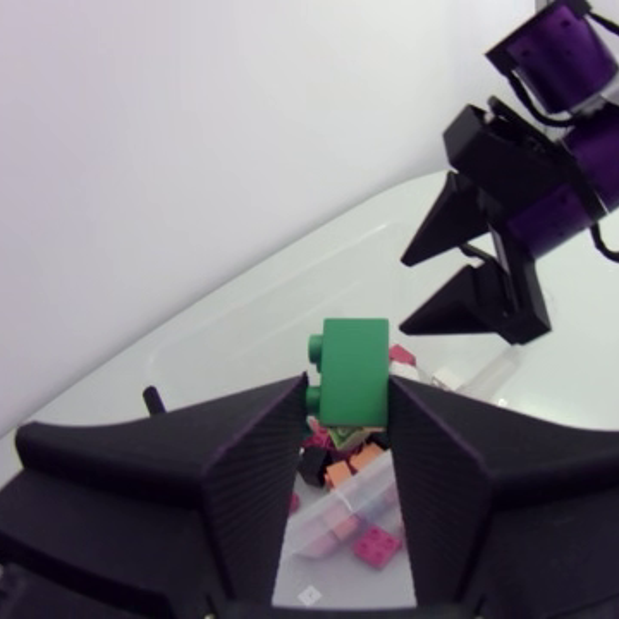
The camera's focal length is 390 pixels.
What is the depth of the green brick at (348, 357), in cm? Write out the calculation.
Physical size ~ 2.9 cm
Edges: (348, 318), (348, 425)
Apparent size = 425 - 318 = 107 px
Depth = focal length * physical size / apparent size = 390 * 2.9 / 107 = 10.6 cm
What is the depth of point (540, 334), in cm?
18.2
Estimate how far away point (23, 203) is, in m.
0.37
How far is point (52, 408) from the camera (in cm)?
45.7
